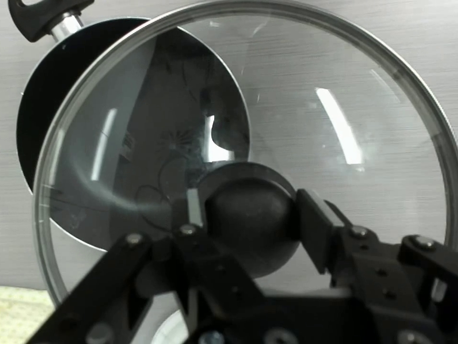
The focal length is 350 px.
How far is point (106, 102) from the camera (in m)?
0.224
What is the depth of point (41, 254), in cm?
21.6
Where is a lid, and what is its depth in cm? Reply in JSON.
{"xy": [163, 101], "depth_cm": 22.5}
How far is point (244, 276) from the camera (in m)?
0.095
